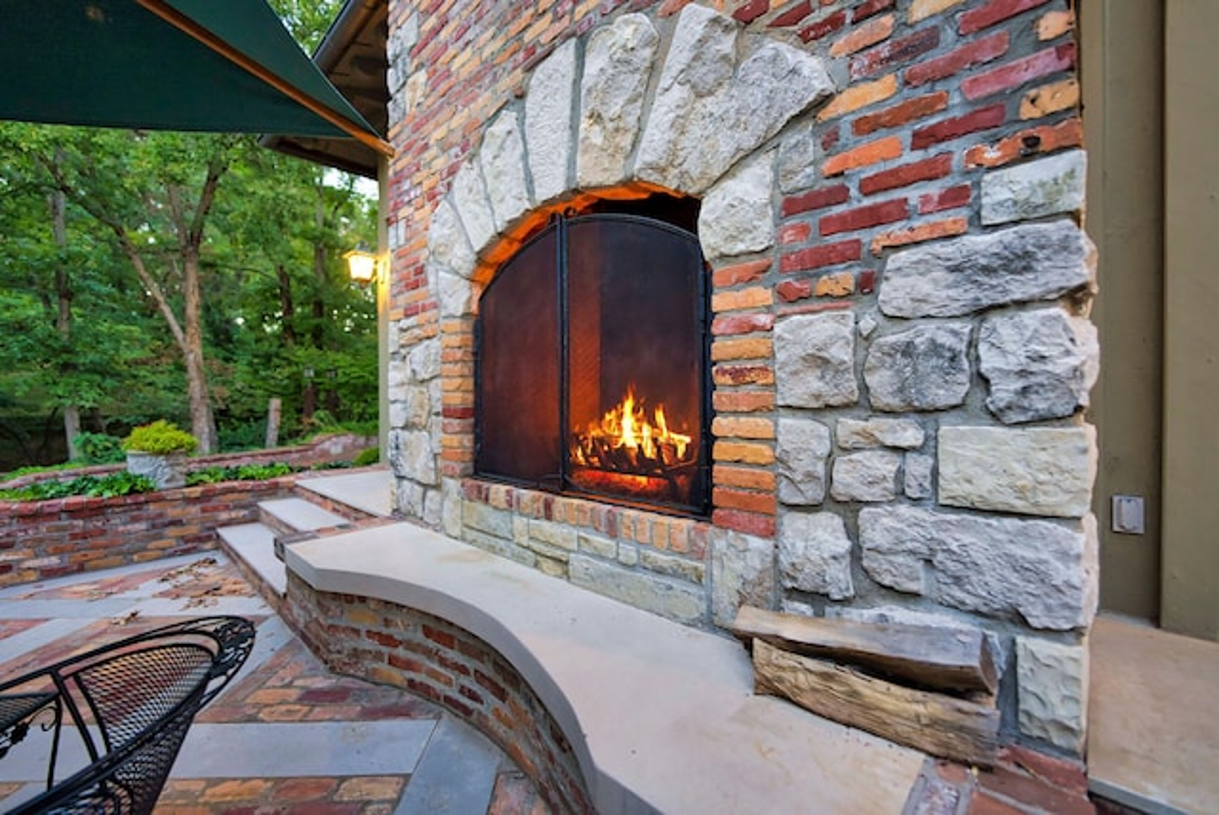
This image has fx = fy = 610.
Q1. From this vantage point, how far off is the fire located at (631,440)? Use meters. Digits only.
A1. 1.82

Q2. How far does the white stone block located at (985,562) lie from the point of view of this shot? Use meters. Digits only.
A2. 1.20

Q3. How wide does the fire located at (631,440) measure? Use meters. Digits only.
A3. 0.34

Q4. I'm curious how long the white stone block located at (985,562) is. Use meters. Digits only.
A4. 0.48

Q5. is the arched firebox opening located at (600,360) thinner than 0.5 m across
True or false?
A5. False.

